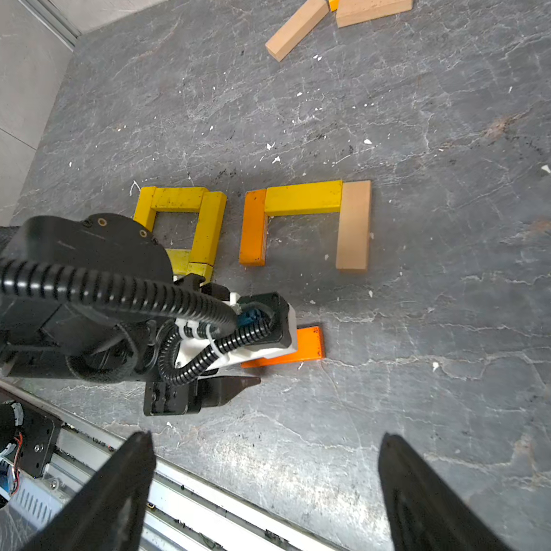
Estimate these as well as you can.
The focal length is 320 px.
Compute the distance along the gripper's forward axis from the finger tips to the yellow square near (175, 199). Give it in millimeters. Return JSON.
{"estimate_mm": 373}
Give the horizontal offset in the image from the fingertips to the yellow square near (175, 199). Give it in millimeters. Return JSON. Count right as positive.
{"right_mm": -135}
